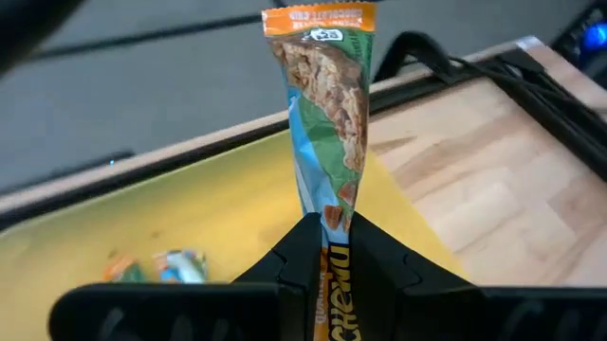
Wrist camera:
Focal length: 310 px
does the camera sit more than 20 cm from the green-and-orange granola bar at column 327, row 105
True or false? False.
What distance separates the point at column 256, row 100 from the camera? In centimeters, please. The point at column 256, row 100 sits about 157.7 cm away.
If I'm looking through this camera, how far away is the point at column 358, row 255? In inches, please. Looks like 3.2 in.
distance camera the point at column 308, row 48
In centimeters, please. Roughly 9.9 cm from the viewpoint.
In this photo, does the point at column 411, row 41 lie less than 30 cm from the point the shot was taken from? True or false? False.
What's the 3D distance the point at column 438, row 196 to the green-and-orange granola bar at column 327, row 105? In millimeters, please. Around 270 mm.
